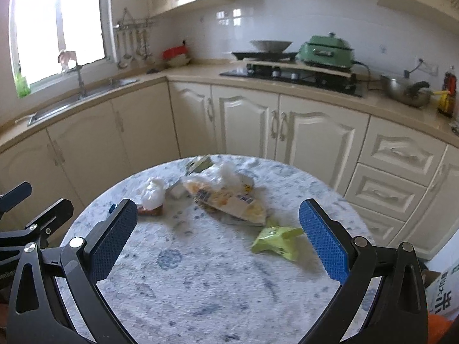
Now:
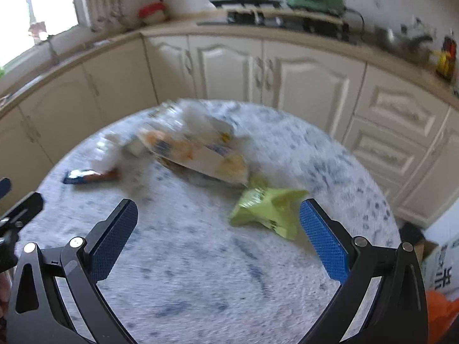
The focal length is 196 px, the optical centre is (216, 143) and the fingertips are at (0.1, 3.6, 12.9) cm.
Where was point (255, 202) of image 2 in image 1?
[269, 236]
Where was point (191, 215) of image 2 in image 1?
[222, 244]
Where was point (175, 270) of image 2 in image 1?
[210, 282]
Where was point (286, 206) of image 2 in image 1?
[291, 238]
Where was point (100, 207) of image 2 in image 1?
[146, 235]
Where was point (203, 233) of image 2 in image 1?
[231, 257]
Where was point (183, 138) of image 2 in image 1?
[220, 190]
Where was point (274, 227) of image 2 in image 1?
[282, 252]
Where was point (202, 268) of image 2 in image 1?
[230, 280]
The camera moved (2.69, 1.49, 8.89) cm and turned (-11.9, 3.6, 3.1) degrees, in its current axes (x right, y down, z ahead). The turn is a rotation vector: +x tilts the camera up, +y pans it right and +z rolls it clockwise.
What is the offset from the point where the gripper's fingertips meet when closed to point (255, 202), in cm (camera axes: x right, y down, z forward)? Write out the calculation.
Match in image 1: (269, 236)
Lens distortion: too large to triangulate
Depth by eye ~ 18.5 cm
Right of the camera ~ 3.8 cm
Down from the camera ~ 5.9 cm
Offset = (right, down, depth) - fingertips = (3.8, 5.9, 18.5) - (0.1, 3.6, 12.9) = (3.7, 2.3, 5.6) cm
Between the fingers? no
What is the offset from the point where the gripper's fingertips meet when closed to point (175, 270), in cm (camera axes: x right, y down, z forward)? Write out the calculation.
Match in image 1: (210, 282)
Lens distortion: too large to triangulate
Depth by eye ~ 16.2 cm
Right of the camera ~ -4.1 cm
Down from the camera ~ 12.6 cm
Offset = (right, down, depth) - fingertips = (-4.1, 12.6, 16.2) - (0.1, 3.6, 12.9) = (-4.2, 9.0, 3.3) cm
Between the fingers? no
